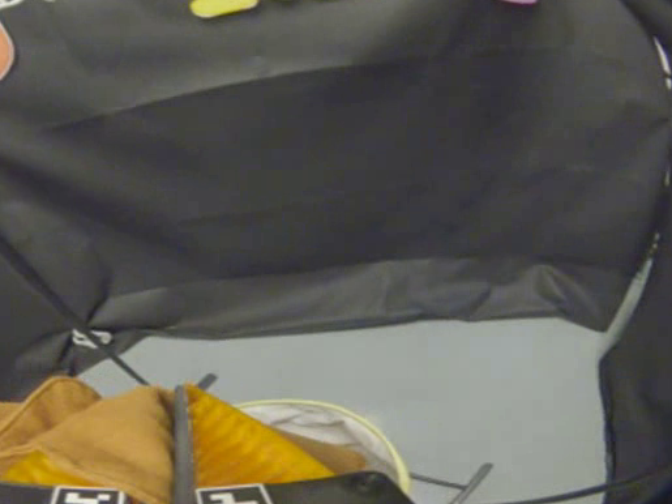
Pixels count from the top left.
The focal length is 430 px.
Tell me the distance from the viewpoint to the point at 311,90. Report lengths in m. ~0.856 metres
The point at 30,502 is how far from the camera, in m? ~0.054 metres
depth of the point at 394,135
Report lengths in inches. ~37.5 inches
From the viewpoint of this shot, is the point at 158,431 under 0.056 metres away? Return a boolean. false
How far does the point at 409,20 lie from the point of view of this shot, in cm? ~74.8 centimetres
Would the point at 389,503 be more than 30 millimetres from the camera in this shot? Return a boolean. true
